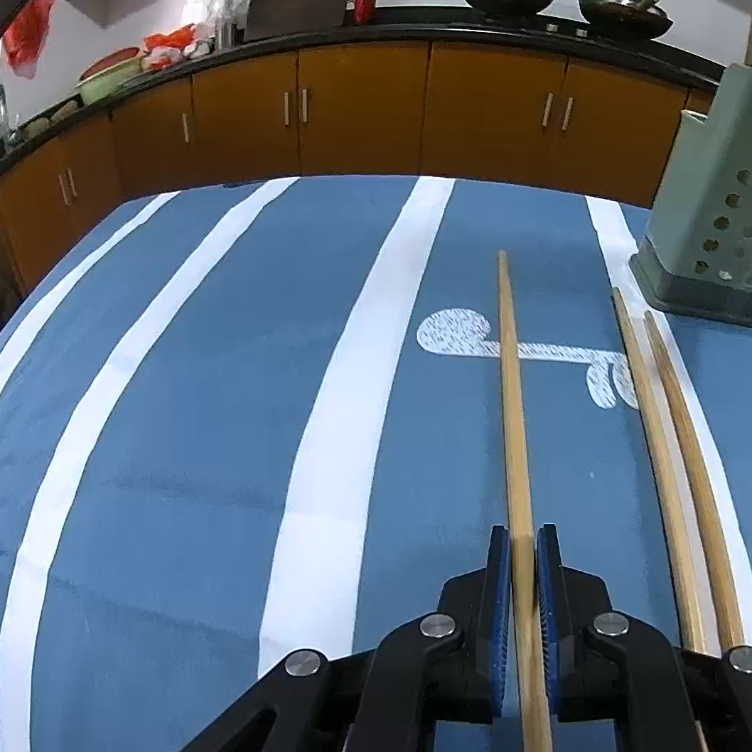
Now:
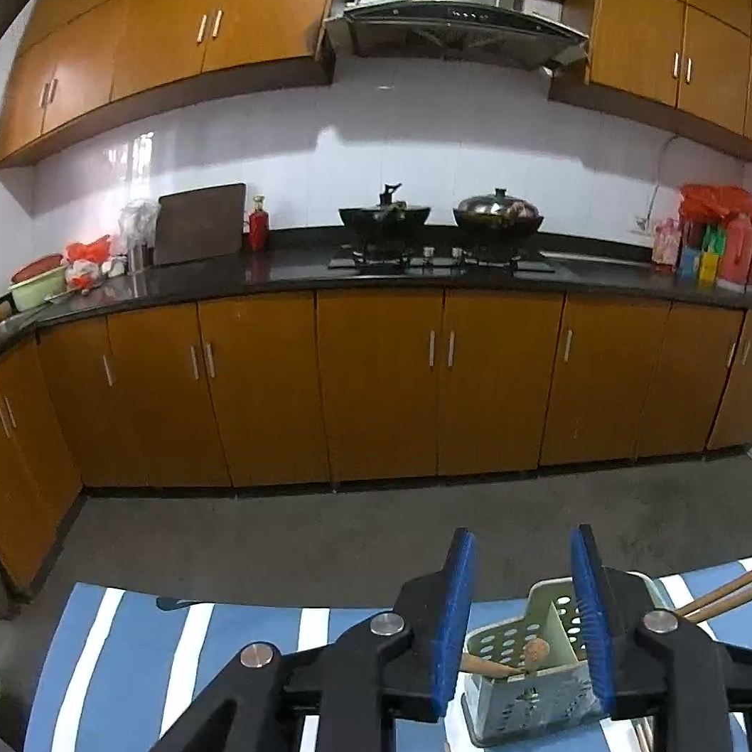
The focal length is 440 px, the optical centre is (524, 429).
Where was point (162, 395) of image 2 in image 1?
[244, 145]
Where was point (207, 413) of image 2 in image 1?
[293, 161]
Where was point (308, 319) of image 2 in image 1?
[419, 67]
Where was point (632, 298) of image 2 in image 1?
out of view
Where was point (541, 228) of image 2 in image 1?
[666, 38]
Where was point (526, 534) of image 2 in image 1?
hidden
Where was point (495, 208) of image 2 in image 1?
[625, 1]
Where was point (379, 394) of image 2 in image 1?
[484, 149]
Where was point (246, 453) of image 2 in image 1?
hidden
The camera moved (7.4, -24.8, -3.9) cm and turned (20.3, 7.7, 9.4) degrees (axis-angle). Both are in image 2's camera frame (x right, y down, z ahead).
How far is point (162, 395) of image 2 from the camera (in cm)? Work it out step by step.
Match in image 1: (244, 145)
Lens distortion: too large to triangulate
Estimated depth ≈ 105.4 cm
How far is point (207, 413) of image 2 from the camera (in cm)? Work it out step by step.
Match in image 1: (293, 161)
Lens distortion: too large to triangulate
Estimated depth ≈ 114.7 cm
